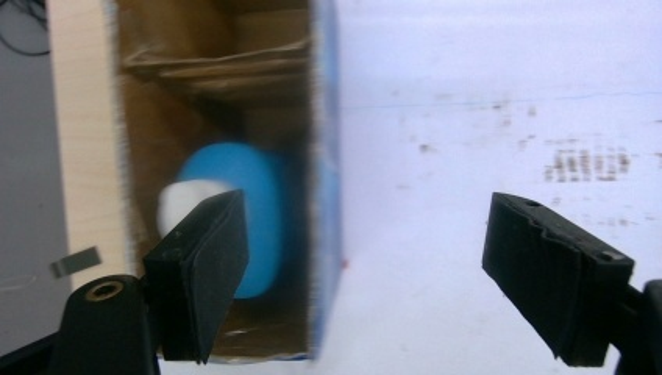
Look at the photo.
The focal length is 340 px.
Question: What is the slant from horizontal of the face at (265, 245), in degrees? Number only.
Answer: 22

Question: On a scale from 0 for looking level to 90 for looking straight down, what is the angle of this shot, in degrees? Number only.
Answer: 84

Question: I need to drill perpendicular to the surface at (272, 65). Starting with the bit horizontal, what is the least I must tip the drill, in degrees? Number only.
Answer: 2

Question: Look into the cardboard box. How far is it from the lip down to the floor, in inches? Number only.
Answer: 6.6

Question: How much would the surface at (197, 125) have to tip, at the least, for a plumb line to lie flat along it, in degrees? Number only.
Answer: 4

